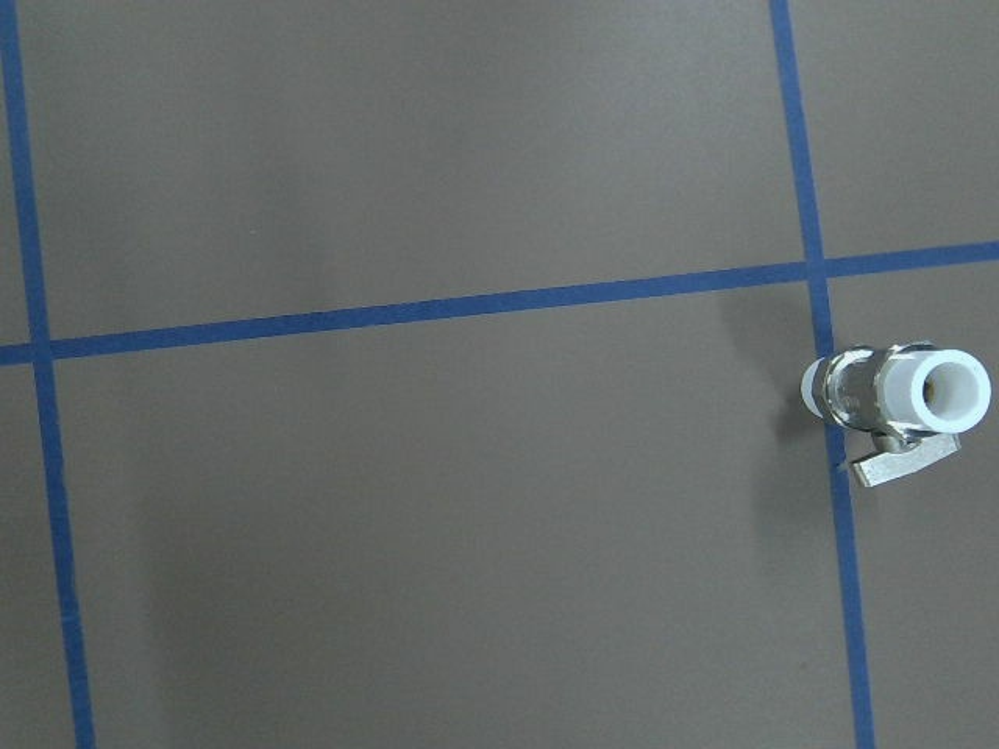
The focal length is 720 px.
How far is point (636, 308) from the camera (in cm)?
37.6
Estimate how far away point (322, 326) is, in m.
0.373
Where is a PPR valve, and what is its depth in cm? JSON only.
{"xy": [913, 394], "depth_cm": 28.7}
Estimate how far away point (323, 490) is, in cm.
37.3
